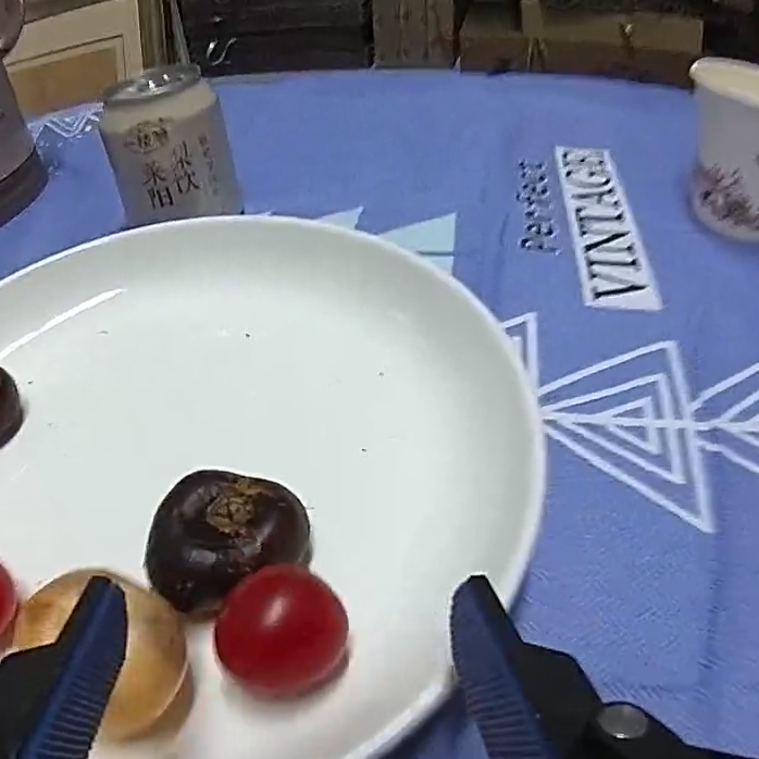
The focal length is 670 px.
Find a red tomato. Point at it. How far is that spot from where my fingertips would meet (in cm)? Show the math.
Where the fingertips would meet: pixel (292, 608), depth ≈ 12.9 cm
Red tomato: pixel (282, 629), depth ≈ 15.1 cm
Ahead = object depth − fingertip depth = 15.1 − 12.9 = 2.2 cm
Right of the fingertips ≈ -0.2 cm
Down from the fingertips ≈ 1.1 cm
Distance = √(ahead² + right² + down²) = √(2.2² + (-0.2)² + 1.1²) = 2.5 cm
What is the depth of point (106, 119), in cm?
31.1
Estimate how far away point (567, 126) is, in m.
0.40
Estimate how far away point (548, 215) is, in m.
0.32
